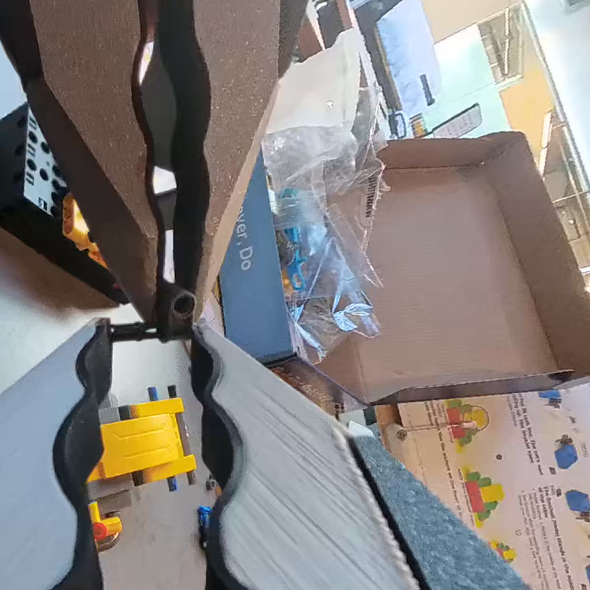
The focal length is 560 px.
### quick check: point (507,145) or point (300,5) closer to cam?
point (300,5)

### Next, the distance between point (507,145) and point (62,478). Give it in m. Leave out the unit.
0.81

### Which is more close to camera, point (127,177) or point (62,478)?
point (62,478)

